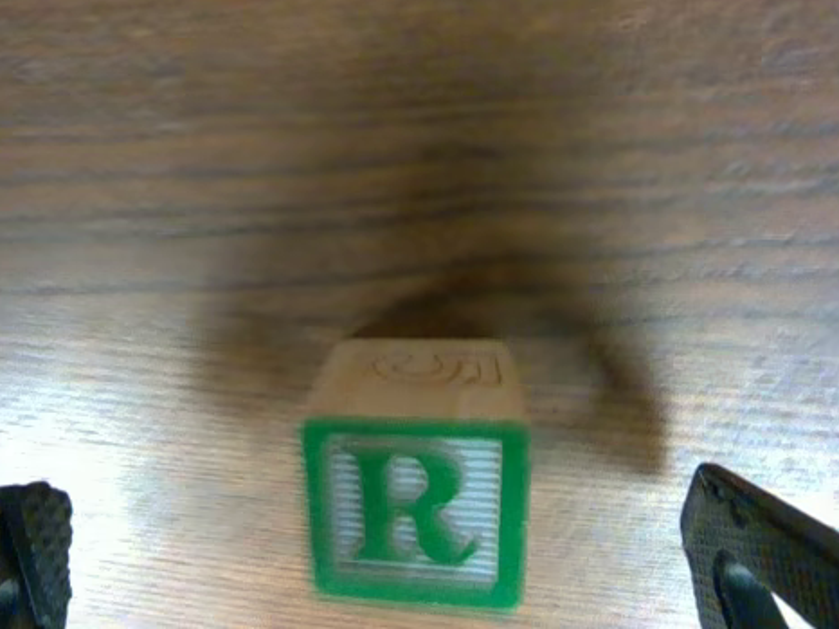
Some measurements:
How far does the cube at 416,433 sit from the gripper fingertips? Roughly is fine.
=> around 3 cm
